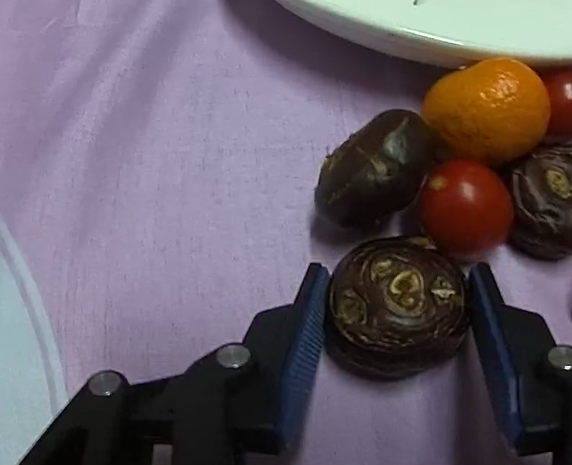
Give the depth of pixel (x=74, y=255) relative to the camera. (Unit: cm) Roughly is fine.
The depth is 14 cm.
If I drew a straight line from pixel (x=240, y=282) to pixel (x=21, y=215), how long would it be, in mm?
Straight line: 88 mm.
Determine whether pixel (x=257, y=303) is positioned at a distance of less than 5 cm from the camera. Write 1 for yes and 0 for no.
0
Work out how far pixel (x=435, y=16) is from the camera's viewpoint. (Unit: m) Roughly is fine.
The depth is 0.18 m.
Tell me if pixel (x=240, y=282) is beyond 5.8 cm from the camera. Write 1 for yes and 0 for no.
1
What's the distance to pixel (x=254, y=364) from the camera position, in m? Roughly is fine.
0.09 m, roughly.
